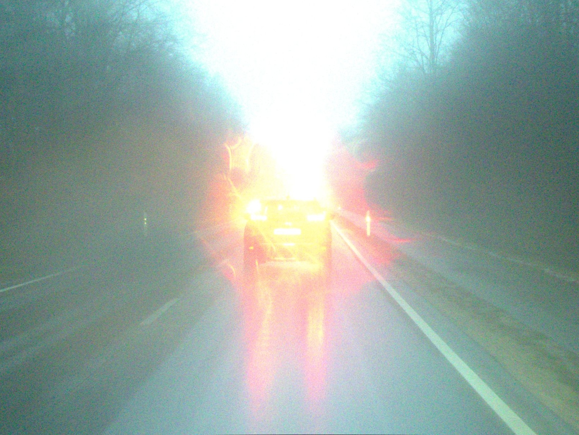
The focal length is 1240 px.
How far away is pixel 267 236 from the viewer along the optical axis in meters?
23.5

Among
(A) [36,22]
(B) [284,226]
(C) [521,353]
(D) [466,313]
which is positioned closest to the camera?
(C) [521,353]

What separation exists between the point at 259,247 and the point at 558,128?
25.5m

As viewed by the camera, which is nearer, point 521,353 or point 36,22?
point 521,353

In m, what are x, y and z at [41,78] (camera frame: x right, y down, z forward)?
(-13.19, -7.33, 66.13)

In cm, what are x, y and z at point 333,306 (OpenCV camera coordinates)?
(82, 167, 2339)

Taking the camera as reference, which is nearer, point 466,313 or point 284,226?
point 466,313

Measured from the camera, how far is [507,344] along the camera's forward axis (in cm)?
1336

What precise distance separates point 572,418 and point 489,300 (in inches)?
378

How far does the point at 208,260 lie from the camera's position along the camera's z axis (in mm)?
23423

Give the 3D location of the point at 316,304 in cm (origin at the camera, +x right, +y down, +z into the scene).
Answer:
(52, 163, 2344)

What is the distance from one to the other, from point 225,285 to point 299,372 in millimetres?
2142

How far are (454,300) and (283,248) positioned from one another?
204 inches

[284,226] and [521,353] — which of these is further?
[284,226]

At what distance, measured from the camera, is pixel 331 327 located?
23.5 m

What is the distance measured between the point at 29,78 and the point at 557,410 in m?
59.7

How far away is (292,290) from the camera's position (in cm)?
2359

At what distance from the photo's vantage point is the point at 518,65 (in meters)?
45.1

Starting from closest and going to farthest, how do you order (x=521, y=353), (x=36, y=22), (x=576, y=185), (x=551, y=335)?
(x=521, y=353)
(x=551, y=335)
(x=576, y=185)
(x=36, y=22)

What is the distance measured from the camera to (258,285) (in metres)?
23.5

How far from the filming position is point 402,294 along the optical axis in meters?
19.9

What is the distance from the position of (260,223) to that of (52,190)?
2987 centimetres

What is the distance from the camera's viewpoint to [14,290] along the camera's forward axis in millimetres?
21890
